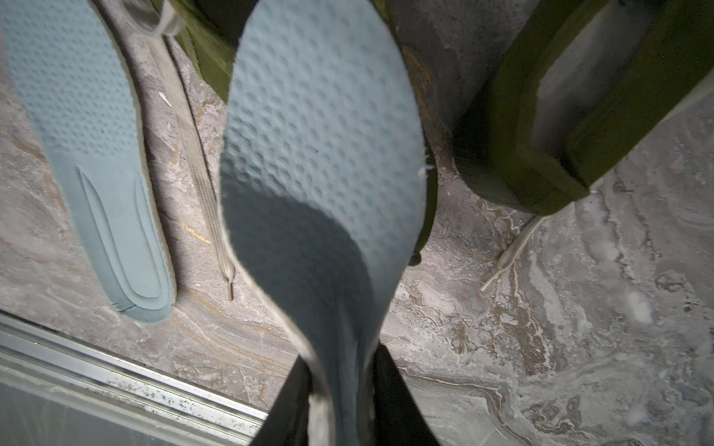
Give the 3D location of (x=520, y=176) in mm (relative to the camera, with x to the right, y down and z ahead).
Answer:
(78, -18, 112)

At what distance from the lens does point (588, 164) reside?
0.407 ft

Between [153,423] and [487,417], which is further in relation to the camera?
[153,423]

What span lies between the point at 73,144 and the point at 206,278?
130 millimetres

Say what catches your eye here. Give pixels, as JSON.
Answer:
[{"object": "insole", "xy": [320, 154]}]

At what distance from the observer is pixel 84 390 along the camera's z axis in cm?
26.2

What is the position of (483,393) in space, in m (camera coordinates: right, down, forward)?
(0.129, 0.152, 0.233)

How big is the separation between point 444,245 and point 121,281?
26.9cm

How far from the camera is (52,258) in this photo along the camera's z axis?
21.6cm

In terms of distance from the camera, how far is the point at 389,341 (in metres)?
0.22

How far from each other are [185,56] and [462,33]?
17.4 centimetres

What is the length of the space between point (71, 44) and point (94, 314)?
211mm

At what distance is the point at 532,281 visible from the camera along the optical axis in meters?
0.20

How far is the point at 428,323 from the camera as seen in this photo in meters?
0.21

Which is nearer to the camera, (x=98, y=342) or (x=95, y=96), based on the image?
(x=95, y=96)

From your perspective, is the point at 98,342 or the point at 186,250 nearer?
the point at 186,250

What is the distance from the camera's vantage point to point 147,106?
0.17 metres

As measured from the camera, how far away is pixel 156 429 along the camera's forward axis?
0.27 m
